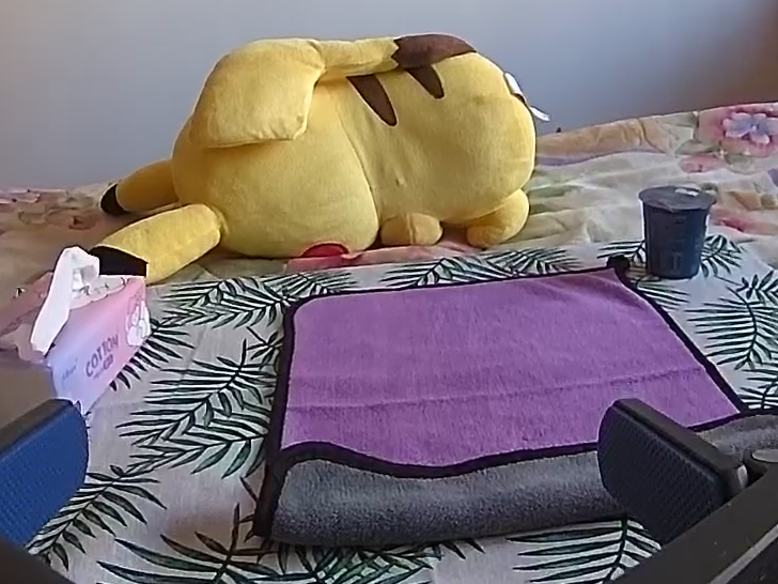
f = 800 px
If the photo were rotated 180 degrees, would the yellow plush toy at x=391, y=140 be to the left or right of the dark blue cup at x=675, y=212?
right
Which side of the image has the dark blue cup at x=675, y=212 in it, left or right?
right
